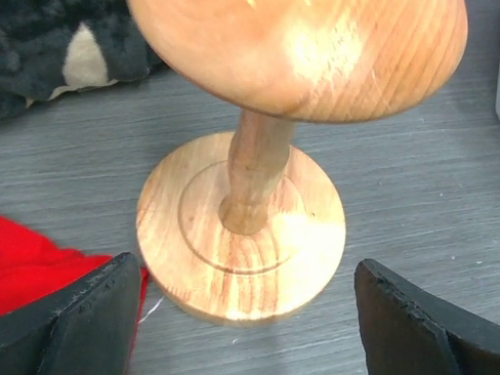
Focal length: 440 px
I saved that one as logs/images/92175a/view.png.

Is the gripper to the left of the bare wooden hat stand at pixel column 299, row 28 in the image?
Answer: Yep.
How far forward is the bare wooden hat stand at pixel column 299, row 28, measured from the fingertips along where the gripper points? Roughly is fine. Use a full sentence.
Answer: Measured along the approach axis, the fingertips are short of the bare wooden hat stand at pixel column 299, row 28 by 4 cm.
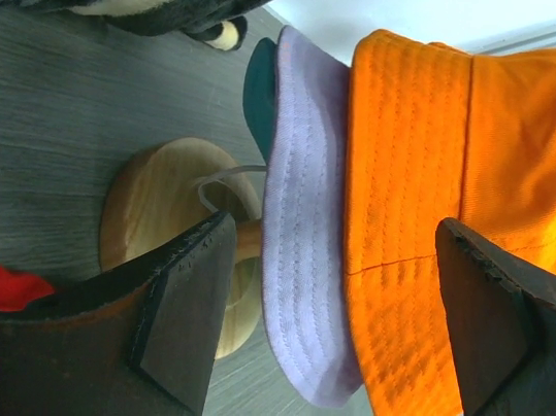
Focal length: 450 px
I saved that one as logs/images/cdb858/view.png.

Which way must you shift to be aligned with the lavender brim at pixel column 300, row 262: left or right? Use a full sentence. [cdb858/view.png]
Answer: For alignment with the lavender brim at pixel column 300, row 262, the direction of travel is left.
